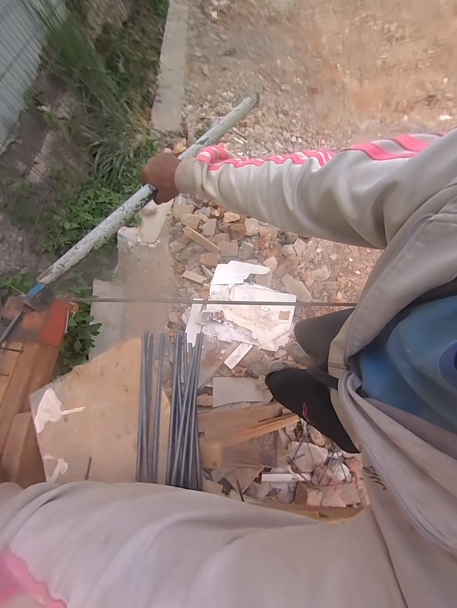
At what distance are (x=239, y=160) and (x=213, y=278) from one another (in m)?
1.16

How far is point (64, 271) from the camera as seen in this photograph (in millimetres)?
400

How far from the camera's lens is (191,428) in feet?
1.07

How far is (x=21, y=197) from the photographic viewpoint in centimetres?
154.0

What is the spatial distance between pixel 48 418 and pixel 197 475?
0.26m

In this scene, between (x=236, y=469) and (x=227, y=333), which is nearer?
(x=236, y=469)

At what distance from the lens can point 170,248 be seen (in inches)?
64.92

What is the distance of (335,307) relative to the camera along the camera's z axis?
1.39m

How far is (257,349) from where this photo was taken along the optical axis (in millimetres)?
1335

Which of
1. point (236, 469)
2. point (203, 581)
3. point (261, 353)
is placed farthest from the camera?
point (261, 353)

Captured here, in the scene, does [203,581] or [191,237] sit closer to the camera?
[203,581]

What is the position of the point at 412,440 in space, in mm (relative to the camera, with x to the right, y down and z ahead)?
(139, 103, 162)

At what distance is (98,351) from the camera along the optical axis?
1.69m

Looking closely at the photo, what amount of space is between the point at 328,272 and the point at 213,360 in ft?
3.26

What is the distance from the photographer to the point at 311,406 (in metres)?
0.64

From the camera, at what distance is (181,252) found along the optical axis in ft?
5.39

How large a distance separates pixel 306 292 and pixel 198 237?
0.86 meters

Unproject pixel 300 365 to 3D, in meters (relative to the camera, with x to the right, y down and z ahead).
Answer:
(0.424, 0.363, 1.261)

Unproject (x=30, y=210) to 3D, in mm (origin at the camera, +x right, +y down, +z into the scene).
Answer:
(-1465, -695, 1584)

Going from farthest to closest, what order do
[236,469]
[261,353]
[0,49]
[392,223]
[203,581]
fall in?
1. [0,49]
2. [261,353]
3. [236,469]
4. [392,223]
5. [203,581]

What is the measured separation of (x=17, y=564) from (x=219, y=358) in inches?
43.97

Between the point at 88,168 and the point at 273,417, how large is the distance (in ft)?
9.14

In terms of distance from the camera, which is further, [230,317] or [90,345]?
[90,345]
